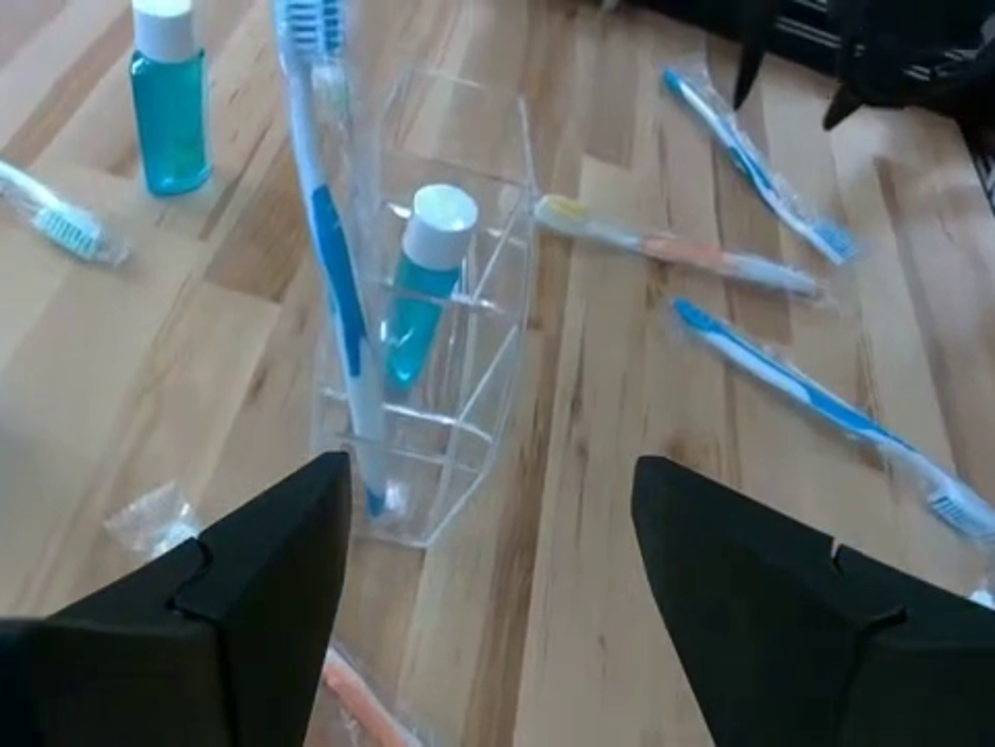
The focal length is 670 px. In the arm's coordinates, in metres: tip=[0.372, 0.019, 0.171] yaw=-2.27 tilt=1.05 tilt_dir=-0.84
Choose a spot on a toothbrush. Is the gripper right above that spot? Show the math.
Toothbrush: pixel (330, 231)
Where the gripper would land: (357, 710)
Error right in the picture ≈ -0.033 m
Error up in the picture ≈ 0.106 m
Picture right, in the arm's axes = (cos(yaw), sin(yaw)) = (cos(-2.27), sin(-2.27)) = (-0.644, -0.765)
Picture up, in the arm's axes = (-sin(yaw), cos(yaw)) = (0.765, -0.644)
Move = error right × picture right + error up × picture up = -0.033 × (-0.644, -0.765) + 0.106 × (0.765, -0.644) = (0.102, -0.043) m
Goal = tip + move = (0.372, 0.019) + (0.102, -0.043) = (0.474, -0.024) m
Length of the move = √(0.102² + (-0.043)²) = 0.111 m
Lined up (within 0.02 m)? 0.111 ≥ 0.02, so no
